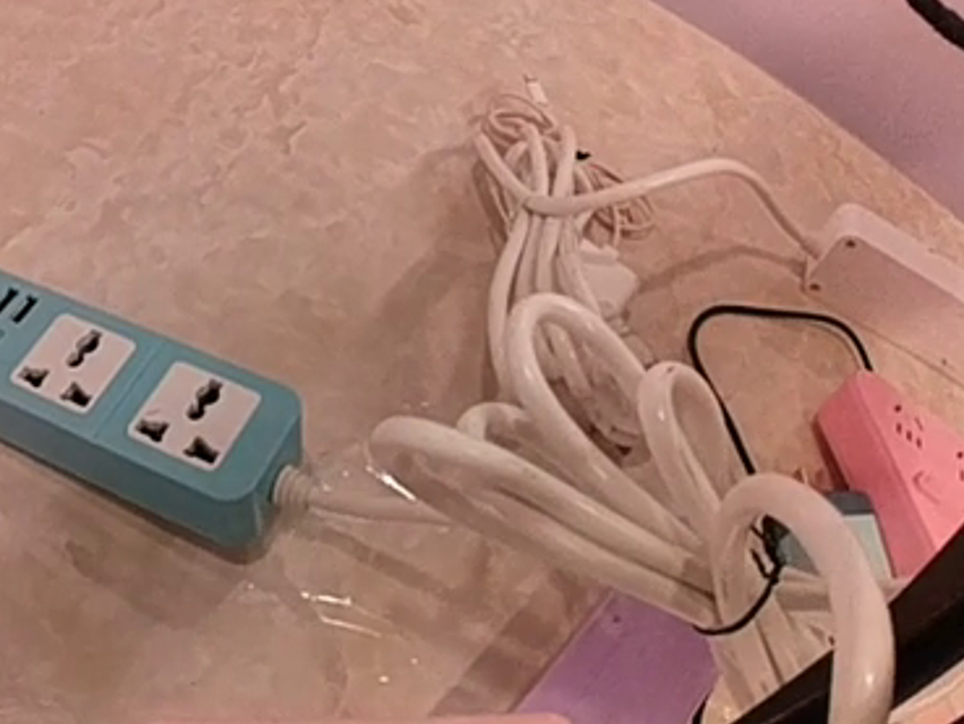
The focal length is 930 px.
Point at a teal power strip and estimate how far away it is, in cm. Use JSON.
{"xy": [134, 411], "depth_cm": 30.3}
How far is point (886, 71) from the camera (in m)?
0.551
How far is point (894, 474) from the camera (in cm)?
35.8
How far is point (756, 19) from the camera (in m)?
0.595
